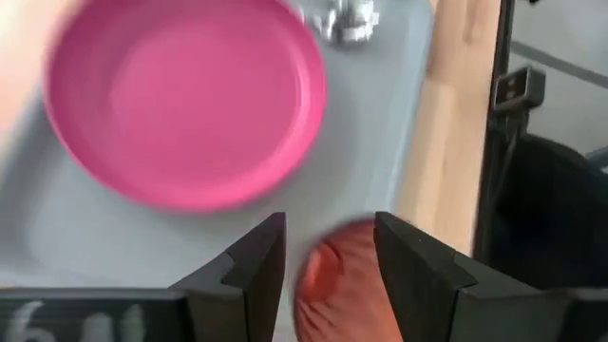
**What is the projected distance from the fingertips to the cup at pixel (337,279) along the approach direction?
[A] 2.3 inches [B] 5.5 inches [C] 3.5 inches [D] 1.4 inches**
B

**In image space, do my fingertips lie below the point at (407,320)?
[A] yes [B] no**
B

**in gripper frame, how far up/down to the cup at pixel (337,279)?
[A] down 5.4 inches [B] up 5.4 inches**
A

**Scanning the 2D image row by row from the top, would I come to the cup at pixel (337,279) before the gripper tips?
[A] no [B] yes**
A

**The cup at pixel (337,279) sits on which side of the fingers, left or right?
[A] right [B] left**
A

